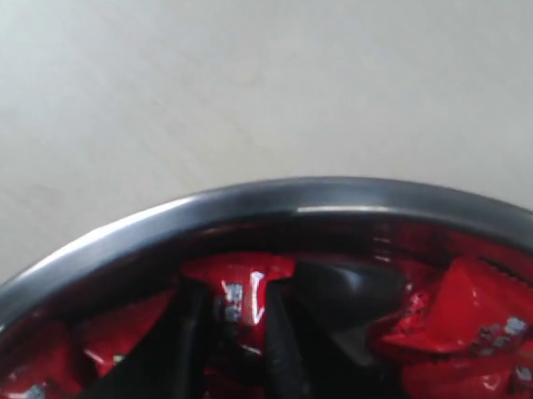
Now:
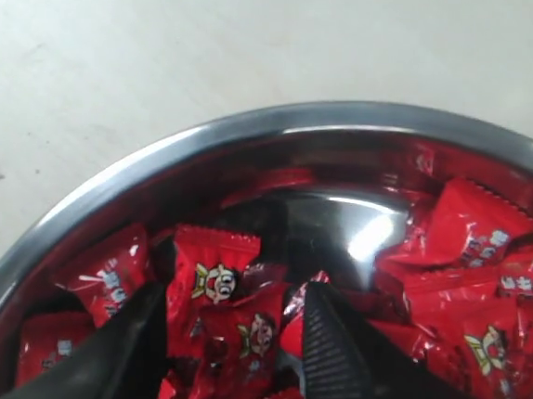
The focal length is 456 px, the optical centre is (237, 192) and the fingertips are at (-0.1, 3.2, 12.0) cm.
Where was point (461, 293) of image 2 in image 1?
[469, 385]
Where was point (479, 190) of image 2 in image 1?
[492, 271]
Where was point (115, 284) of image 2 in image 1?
[40, 398]
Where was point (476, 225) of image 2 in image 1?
[488, 312]
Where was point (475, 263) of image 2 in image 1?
[486, 351]
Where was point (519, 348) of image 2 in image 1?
out of view
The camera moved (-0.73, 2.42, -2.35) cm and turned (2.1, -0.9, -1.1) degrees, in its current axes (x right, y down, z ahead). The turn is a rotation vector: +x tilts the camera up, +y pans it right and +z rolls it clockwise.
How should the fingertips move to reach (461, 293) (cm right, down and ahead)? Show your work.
In image 1: (469, 385)
Lens distortion: small
Corrected for the turn = (469, 385) rotated by (-2.1, 0.9, 1.1) degrees = (478, 411)
Disparity in y = 411 − 293 = 118 px
Pixels from centre = 411 − 192 = 219 px
Depth = (focal length × move down − pixels from centre × move ahead) ÷ disparity = (456 × 2.42 − 219 × (-2.35)) ÷ 118 = (1103.52 − (-514.65)) ÷ 118 = 1618.17 ÷ 118 = 13.7 cm
Right of the camera = (x − centre x) × depth ÷ focal length = (461 − 237) × 13.7 ÷ 456 = 6.7 cm
Down from the camera = (y − centre y) × depth ÷ focal length = (293 − 192) × 13.7 ÷ 456 = 3.0 cm
From the fingertips = (right, down, depth) − fingertips = (6.7, 3.0, 13.7) − (-0.1, 3.2, 12.0) = (6.8, -0.2, 1.7) cm
Between the fingers? no
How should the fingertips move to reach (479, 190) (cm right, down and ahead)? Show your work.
In image 1: (492, 271)
Lens distortion: small
Corrected for the turn = (492, 271) rotated by (-2.1, 0.9, 1.1) degrees = (502, 294)
Disparity in y = 294 − 190 = 104 px
Pixels from centre = 294 − 192 = 102 px
Depth = (focal length × move down − pixels from centre × move ahead) ÷ disparity = (456 × 2.42 − 102 × (-2.35)) ÷ 104 = (1103.52 − (-239.7)) ÷ 104 = 1343.22 ÷ 104 = 12.9 cm
Right of the camera = (x − centre x) × depth ÷ focal length = (479 − 237) × 12.9 ÷ 456 = 6.8 cm
Down from the camera = (y − centre y) × depth ÷ focal length = (190 − 192) × 12.9 ÷ 456 = -0.1 cm
From the fingertips = (right, down, depth) − fingertips = (6.8, -0.1, 12.9) − (-0.1, 3.2, 12.0) = (6.9, -3.3, 0.9) cm
Between the fingers? no
